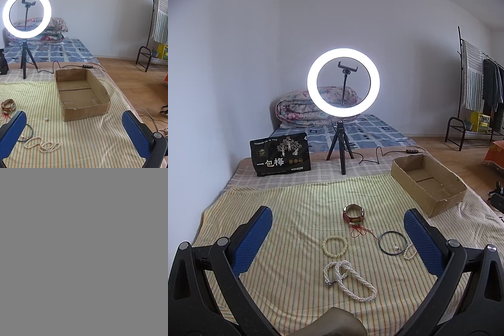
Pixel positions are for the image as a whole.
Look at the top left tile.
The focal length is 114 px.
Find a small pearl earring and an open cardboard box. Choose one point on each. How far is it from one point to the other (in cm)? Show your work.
Small pearl earring: pixel (46, 119), depth: about 35.0 cm
Open cardboard box: pixel (82, 92), depth: about 49.3 cm
Offset in the image plane: about 14.5 cm
Depth offset = 49.3 - 35.0 = 14.3 cm
Total distance = sqrt(offset in the image plane^2 + depth offset^2) = sqrt(14.5^2 + 14.3^2) = 20.4 cm
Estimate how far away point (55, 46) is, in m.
1.261
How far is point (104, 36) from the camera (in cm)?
181.4
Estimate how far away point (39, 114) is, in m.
0.367
